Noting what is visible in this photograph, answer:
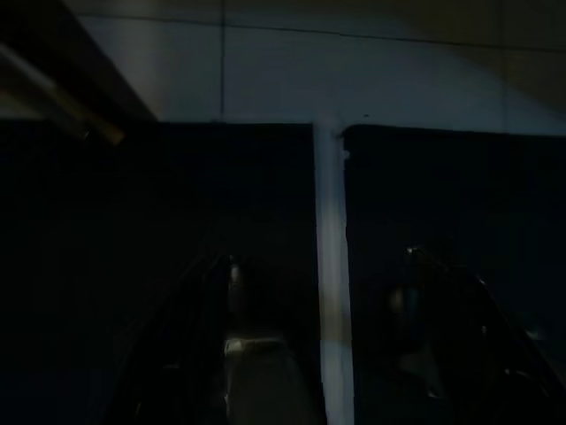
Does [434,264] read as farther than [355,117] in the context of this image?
No

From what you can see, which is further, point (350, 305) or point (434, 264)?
point (350, 305)

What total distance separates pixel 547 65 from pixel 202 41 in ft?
2.63

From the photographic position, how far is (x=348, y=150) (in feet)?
2.17

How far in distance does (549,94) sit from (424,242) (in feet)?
1.70

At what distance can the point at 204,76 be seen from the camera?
24.97 inches

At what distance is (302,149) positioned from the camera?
65.0cm

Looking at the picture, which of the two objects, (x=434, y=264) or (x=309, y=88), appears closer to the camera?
(x=434, y=264)

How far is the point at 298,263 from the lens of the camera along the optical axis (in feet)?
2.10

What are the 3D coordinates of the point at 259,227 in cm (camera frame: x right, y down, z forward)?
(-4.8, 3.2, 63.4)

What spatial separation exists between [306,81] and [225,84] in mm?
150

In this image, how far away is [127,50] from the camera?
24.08 inches

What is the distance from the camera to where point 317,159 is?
652 mm

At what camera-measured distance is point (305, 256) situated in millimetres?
640

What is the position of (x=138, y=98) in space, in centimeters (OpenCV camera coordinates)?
(-25.7, -19.3, 61.3)

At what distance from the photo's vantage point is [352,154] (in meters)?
0.66

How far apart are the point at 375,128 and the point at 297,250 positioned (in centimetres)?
27.4

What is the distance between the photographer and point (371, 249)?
0.66 meters

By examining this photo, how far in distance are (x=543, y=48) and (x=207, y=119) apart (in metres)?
0.82

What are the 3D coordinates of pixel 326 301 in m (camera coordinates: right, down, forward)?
(0.074, 0.169, 0.657)

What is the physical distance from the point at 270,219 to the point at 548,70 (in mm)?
768
